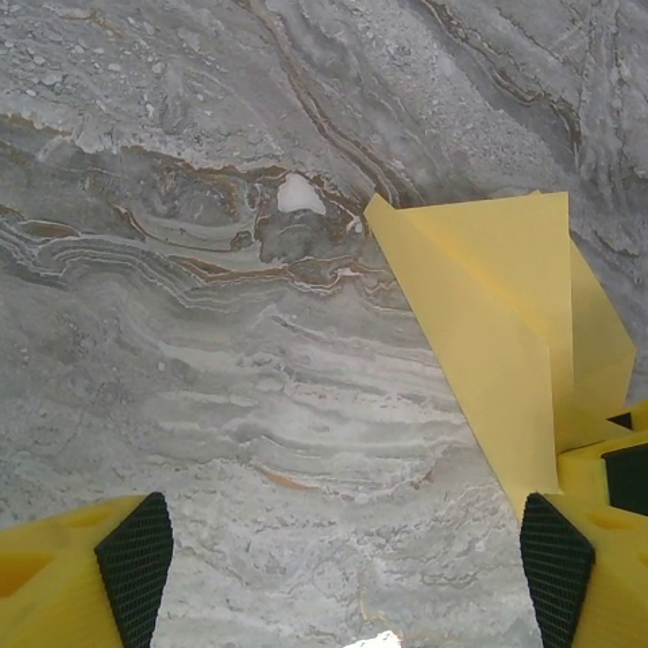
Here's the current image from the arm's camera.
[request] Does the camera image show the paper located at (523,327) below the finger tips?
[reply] No
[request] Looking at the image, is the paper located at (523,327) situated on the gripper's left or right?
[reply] Right
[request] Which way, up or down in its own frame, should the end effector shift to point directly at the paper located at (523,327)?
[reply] Down
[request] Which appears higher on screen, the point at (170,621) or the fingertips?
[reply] The fingertips
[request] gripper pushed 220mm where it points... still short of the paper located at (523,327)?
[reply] No
